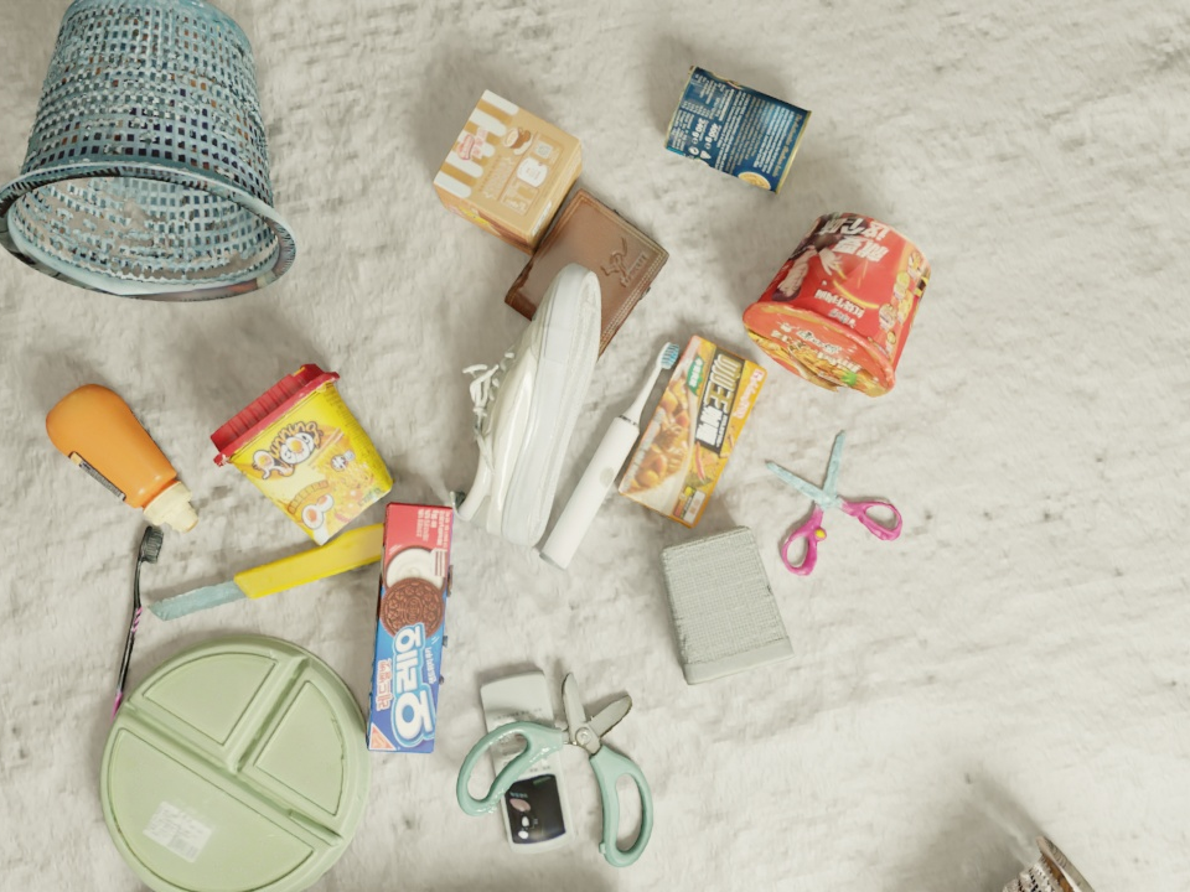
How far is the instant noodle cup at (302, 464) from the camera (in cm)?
95.2
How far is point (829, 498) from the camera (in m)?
0.99
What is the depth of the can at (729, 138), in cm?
98.5
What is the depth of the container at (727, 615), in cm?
95.2
